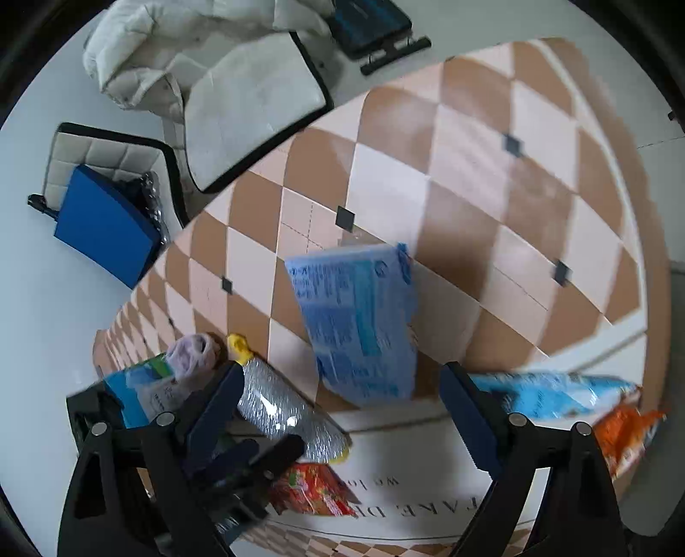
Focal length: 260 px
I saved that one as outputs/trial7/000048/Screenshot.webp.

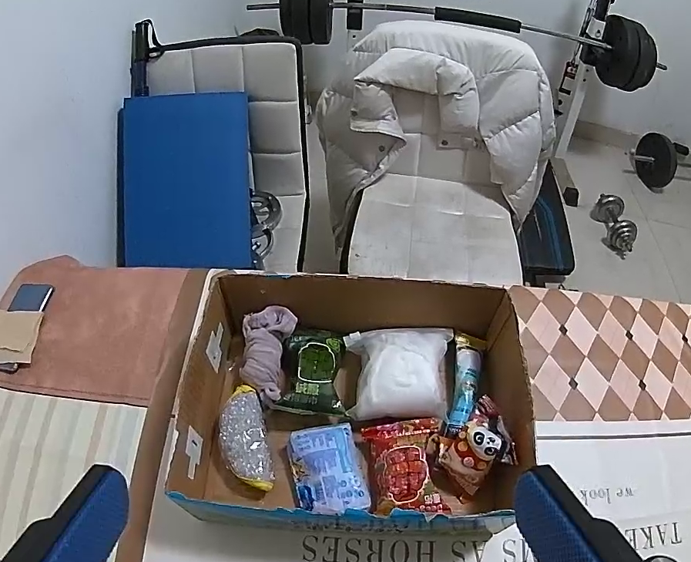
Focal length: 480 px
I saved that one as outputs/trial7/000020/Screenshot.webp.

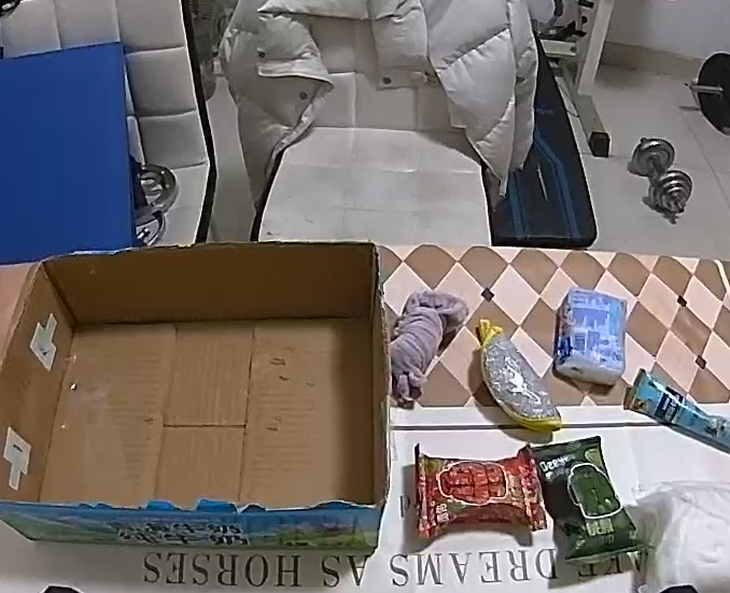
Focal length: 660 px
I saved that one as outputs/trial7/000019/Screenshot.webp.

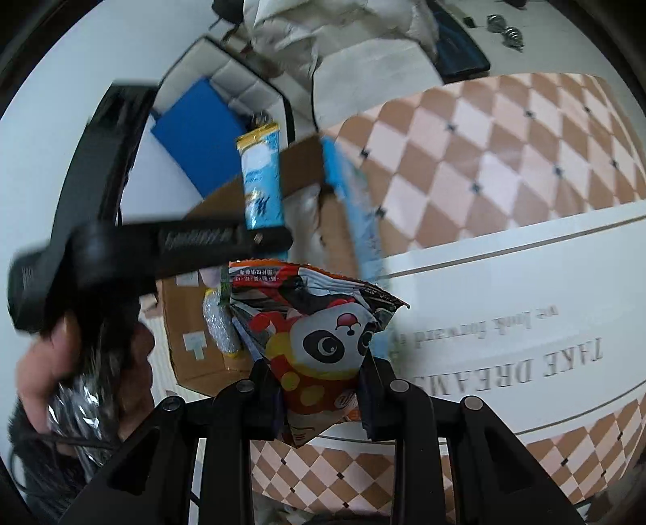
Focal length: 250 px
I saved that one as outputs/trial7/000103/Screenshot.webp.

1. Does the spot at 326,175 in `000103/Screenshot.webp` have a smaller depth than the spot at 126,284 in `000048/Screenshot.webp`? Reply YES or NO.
YES
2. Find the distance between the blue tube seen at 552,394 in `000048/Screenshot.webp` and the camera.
Approx. 127 millimetres
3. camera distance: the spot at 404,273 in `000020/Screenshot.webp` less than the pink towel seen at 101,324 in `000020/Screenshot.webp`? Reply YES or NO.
NO
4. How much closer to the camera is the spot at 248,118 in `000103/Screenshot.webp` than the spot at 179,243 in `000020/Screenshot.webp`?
190 millimetres
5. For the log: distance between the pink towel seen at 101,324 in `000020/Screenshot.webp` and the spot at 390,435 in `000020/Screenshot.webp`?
Approx. 419 millimetres
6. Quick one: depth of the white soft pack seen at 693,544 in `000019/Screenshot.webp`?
Approx. 475 millimetres
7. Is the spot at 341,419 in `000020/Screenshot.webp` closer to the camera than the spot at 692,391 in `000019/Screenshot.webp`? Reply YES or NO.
YES
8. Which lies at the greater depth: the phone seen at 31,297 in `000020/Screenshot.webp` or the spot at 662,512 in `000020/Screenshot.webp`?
The phone seen at 31,297 in `000020/Screenshot.webp`
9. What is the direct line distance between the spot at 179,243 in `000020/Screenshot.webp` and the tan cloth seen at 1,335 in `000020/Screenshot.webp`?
Approx. 485 millimetres
